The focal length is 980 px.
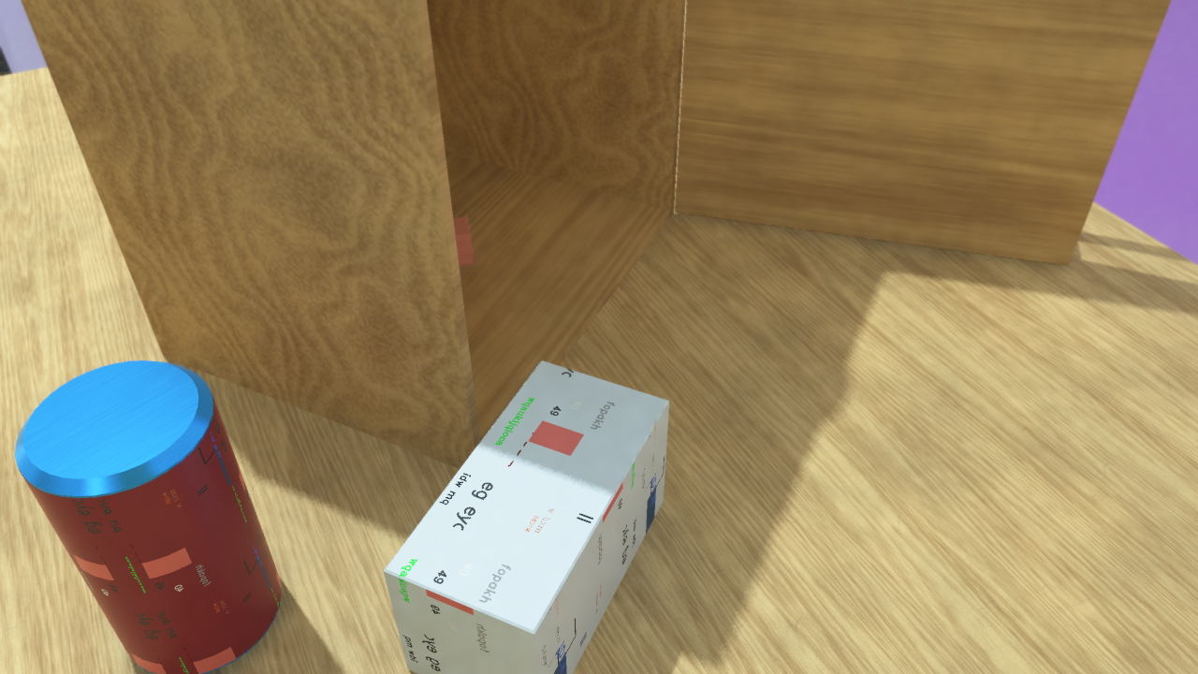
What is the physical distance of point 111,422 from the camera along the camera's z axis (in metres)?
0.342

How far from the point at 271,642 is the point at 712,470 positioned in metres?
0.217

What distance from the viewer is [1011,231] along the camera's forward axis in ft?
1.971

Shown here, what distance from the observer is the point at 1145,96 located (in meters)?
2.435

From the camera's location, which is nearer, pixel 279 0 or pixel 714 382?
pixel 279 0

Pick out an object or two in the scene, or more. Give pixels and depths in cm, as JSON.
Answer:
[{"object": "can", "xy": [153, 513], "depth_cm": 33.7}]

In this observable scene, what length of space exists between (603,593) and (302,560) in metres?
0.141

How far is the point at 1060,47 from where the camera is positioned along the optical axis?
524 mm

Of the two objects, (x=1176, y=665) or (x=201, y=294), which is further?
(x=201, y=294)

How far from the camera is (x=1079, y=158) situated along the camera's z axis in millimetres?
561

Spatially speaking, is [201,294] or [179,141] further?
[201,294]

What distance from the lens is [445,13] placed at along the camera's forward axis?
633 millimetres

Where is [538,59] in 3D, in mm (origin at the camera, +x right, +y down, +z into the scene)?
(-38, -177, 623)

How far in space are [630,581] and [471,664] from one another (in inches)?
3.52

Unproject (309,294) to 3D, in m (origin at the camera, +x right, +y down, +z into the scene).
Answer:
(-0.134, -0.020, 0.453)

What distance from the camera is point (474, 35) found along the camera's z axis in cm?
63.3

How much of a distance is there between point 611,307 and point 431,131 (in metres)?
0.241

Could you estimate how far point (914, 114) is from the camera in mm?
568
